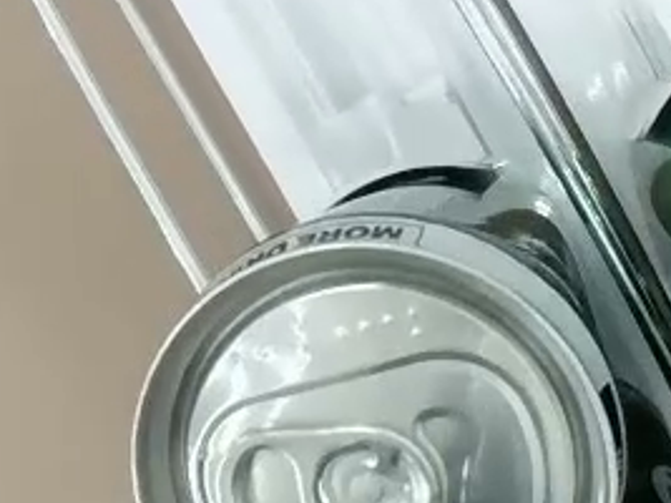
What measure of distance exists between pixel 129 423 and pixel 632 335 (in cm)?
14.8

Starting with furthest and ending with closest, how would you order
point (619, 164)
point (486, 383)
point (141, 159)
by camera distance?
point (141, 159)
point (619, 164)
point (486, 383)

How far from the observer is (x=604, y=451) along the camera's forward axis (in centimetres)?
8.9

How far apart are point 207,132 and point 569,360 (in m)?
0.17

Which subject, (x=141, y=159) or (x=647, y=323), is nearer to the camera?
(x=647, y=323)

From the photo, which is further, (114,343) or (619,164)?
(114,343)

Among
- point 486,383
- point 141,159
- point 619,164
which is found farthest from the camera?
point 141,159

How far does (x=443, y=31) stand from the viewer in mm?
221

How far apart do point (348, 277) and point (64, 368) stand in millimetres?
197

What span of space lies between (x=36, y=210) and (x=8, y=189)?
0.01 metres

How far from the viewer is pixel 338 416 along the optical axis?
0.311ft

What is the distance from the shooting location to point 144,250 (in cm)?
25.7

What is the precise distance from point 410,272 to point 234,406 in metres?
0.02

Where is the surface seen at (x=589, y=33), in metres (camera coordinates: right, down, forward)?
(0.061, -0.054, 0.213)

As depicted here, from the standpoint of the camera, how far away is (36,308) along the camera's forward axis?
0.878 ft

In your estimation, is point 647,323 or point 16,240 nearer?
point 647,323

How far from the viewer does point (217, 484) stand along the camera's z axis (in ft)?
0.33

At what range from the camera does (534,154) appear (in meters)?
0.22

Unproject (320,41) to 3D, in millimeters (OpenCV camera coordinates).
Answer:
(-4, -54, 229)

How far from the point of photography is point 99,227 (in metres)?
0.26

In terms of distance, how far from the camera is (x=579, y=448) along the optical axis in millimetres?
89

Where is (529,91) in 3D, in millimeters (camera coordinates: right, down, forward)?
(47, -40, 218)
